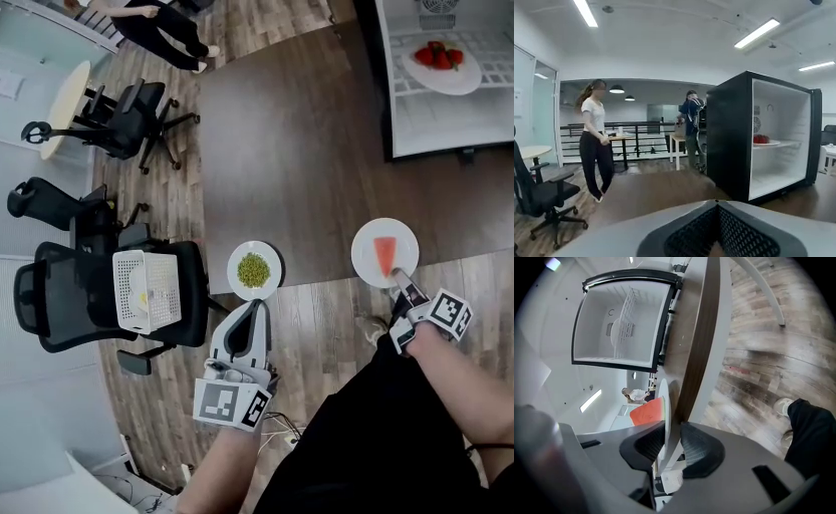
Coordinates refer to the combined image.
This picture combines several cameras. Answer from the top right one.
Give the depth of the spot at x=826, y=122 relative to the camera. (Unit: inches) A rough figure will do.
121in

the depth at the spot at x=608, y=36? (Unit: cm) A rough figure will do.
333cm

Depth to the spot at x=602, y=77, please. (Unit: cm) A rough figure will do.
348cm

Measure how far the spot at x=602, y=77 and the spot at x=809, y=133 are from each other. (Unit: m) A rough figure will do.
4.12m

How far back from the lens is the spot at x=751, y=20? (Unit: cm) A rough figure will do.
264cm

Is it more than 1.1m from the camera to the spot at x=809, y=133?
No

